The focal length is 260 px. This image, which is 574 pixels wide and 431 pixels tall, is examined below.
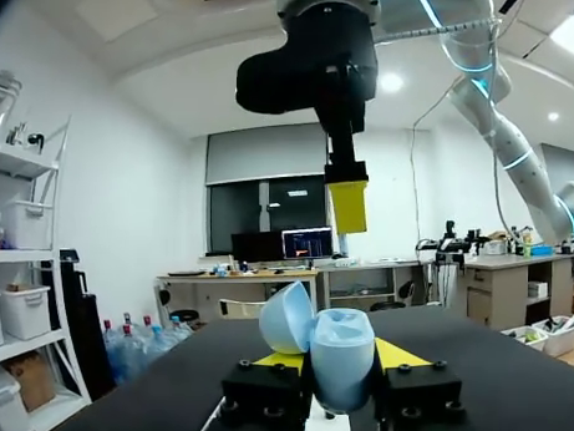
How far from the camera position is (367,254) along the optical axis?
112.02 inches

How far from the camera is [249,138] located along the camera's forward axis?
331.8 cm

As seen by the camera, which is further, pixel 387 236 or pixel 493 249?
pixel 387 236

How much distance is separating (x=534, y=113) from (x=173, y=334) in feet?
14.108

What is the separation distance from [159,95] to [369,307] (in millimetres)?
3037

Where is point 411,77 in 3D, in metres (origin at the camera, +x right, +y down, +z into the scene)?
(1.084, -1.337, 2.022)

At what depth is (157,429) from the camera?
20.0cm

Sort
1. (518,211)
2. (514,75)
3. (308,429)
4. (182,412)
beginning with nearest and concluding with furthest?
(308,429), (182,412), (514,75), (518,211)

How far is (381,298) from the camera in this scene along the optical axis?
245.6cm

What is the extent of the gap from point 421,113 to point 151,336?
342.0cm

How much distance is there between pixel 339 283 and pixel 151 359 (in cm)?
202.9

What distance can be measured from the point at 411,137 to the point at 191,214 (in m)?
2.985

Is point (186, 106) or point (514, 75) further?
point (186, 106)

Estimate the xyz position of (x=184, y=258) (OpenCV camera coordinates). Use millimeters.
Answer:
(-1325, 510, 3156)

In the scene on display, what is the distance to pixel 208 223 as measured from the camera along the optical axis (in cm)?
327.4

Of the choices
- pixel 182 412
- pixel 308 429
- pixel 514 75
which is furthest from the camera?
pixel 514 75

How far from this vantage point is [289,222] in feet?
10.391

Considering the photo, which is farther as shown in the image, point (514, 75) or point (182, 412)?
point (514, 75)

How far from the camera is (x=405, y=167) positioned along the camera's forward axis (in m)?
2.943

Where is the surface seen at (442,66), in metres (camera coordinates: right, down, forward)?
(1.278, -1.384, 1.755)

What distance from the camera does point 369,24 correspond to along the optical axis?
0.162m

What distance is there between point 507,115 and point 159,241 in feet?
14.177

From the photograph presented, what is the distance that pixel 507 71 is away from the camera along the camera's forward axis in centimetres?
148.3
